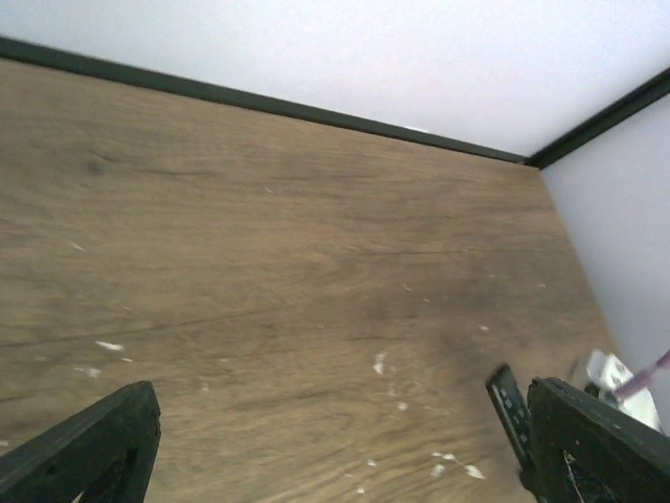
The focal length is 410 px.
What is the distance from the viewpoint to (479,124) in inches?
26.18

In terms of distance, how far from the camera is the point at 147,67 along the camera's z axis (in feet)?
1.347

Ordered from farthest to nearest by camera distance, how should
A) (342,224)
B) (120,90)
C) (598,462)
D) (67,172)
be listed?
(342,224) > (120,90) > (67,172) > (598,462)

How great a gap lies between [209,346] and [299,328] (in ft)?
0.269

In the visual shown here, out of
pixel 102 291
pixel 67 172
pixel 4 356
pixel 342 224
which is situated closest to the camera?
pixel 4 356

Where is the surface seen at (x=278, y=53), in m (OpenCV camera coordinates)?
(-0.065, -0.215, 0.437)

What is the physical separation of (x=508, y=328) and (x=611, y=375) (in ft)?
0.696

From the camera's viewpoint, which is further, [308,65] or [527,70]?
[527,70]

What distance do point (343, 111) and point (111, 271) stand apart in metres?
0.368

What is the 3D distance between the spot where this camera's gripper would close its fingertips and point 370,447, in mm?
297

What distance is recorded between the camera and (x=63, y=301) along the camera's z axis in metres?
0.278

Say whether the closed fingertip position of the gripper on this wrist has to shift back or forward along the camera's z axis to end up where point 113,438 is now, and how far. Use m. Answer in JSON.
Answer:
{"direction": "back", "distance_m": 0.022}

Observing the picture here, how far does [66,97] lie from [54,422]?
0.254 meters

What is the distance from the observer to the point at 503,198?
66.1 cm

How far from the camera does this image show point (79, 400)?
0.261 m

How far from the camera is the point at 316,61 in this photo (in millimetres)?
459

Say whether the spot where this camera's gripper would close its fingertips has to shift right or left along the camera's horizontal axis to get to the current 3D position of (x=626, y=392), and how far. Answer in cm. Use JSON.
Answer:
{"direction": "right", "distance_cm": 22.0}

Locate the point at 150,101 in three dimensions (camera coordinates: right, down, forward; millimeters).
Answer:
(-176, -143, 378)

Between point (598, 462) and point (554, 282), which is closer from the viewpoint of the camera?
point (598, 462)

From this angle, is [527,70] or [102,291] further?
[527,70]

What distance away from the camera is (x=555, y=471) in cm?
8.2

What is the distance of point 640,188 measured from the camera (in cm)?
68.9

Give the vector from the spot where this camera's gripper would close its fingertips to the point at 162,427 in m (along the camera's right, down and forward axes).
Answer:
(-0.122, 0.083, 0.185)

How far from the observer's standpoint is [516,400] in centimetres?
37.4

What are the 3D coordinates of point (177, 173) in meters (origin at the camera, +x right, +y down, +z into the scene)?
(-0.144, -0.073, 0.364)

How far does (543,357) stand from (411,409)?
0.833ft

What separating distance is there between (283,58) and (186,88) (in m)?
0.107
